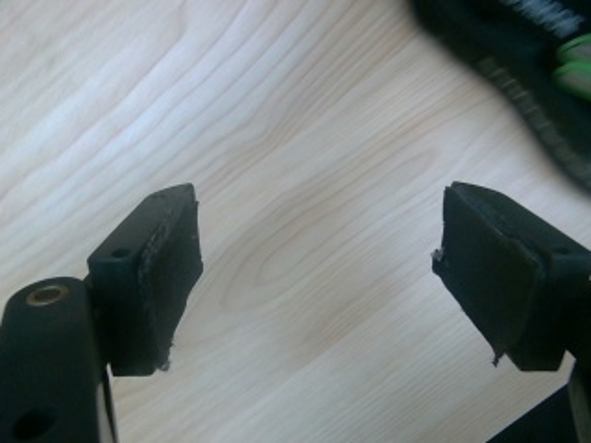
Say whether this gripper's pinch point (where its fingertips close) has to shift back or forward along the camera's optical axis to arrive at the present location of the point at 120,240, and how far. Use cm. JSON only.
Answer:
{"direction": "back", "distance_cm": 2.8}

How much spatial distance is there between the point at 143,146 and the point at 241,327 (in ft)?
0.332

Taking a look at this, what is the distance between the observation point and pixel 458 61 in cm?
18.9

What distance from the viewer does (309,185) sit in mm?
194

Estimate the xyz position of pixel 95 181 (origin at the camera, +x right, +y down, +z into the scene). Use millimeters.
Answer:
(-99, -20, 198)

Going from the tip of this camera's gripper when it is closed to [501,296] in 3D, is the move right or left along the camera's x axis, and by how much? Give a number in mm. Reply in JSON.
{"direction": "right", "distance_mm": 38}

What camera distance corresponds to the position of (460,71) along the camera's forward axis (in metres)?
0.189

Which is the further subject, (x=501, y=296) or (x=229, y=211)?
(x=229, y=211)

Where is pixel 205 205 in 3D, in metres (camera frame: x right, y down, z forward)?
(-0.044, -0.008, 0.196)

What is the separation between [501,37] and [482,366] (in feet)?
0.507

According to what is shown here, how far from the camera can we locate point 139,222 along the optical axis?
88 millimetres

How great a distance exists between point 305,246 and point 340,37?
0.101m

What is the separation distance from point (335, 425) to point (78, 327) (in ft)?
0.547

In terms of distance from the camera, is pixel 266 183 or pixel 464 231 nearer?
pixel 464 231

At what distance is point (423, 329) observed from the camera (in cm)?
19.4

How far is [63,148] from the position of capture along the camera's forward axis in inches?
7.79

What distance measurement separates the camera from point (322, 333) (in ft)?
0.644

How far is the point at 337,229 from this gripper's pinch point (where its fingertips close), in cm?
8.8

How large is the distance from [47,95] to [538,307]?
22.2cm

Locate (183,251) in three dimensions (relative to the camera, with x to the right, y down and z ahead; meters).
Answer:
(-0.027, 0.007, 0.096)

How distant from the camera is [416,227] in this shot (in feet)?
0.632

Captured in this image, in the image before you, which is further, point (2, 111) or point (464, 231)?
point (2, 111)

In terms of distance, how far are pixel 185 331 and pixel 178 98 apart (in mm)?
114

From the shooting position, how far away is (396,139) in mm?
191

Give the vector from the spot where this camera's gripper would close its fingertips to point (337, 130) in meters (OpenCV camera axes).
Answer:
(0.015, -0.039, 0.085)
